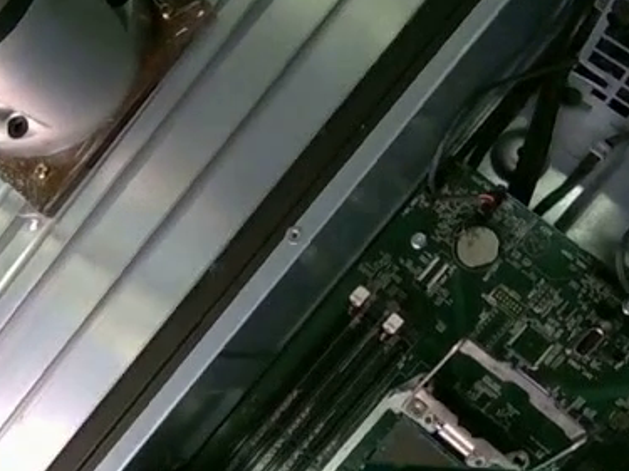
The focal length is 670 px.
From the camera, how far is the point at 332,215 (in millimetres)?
192

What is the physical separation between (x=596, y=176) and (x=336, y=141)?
0.198 meters

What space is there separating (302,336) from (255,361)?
0.034 metres

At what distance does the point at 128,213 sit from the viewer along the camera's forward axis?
0.387m

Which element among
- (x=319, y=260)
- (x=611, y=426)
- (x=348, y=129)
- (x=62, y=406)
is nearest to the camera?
(x=348, y=129)

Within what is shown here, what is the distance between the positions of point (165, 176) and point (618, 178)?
0.238 meters

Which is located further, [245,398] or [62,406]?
[62,406]

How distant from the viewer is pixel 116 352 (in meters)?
0.374

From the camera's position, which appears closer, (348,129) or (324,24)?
(348,129)

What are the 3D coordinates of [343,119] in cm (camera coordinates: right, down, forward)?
(0.8, -3.2, 19.4)

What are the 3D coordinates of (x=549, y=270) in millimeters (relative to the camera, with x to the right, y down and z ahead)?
(110, 17, 324)

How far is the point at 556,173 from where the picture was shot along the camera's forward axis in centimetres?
34.7

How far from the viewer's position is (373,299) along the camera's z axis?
0.331 metres

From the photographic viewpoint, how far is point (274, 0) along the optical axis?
39.3cm

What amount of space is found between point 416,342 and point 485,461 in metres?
0.063

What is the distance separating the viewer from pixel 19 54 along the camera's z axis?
32.1cm

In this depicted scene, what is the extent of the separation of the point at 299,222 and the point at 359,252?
0.484 ft

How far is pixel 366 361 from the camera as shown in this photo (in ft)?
1.071

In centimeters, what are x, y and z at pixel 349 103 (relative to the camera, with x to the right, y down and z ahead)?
(1.0, -3.7, 19.5)

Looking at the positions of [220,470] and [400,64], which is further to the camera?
[220,470]

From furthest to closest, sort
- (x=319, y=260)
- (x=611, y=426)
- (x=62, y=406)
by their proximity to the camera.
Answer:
1. (x=62, y=406)
2. (x=611, y=426)
3. (x=319, y=260)

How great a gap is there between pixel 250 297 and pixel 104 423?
0.190ft

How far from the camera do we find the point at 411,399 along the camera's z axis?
1.034 feet
